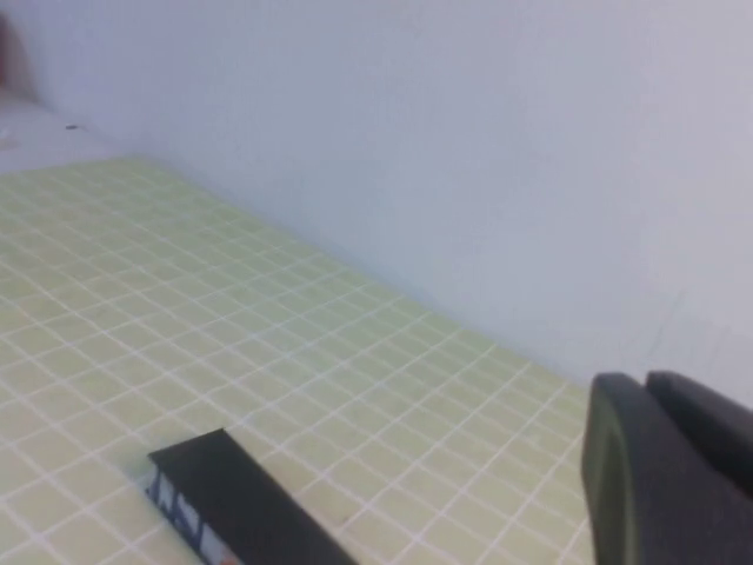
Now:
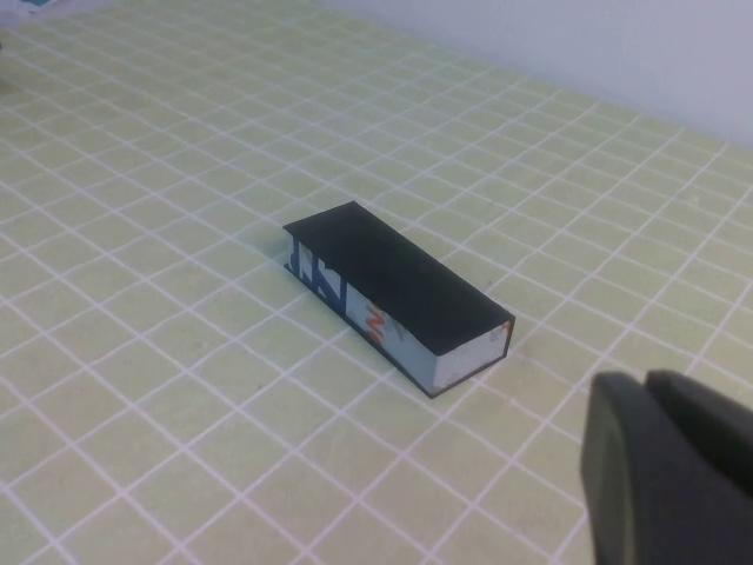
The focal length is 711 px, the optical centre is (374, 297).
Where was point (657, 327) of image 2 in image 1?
out of view
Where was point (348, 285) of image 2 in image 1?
[206, 525]
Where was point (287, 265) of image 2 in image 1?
[148, 490]
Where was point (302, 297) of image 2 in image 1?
[159, 528]
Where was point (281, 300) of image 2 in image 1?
[137, 531]
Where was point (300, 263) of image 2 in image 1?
[161, 491]
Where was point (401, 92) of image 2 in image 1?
[285, 300]
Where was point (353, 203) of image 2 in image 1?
[221, 429]
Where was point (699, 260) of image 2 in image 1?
[535, 503]
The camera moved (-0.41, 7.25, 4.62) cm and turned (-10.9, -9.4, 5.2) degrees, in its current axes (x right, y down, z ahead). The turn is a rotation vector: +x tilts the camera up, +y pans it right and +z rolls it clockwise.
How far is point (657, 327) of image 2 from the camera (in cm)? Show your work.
Match in image 1: out of view, so can't triangulate
Depth by eye ~ 50.9 cm
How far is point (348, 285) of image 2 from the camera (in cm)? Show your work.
Match in image 1: (206, 525)
Lens distortion: small
With the camera's turn undone = (206, 525) rotated by (10.9, 9.4, -5.2) degrees = (344, 387)
Parallax in y = 387 - 285 = 102 px
Pixels from centre = 387 - 297 = 90 px
Depth = (focal length * move down - pixels from centre * move ahead) / parallax = (711 * 7.25 - 90 * 4.62) / 102 = (5154.75 - 415.8) / 102 = 4738.95 / 102 = 46.5 cm
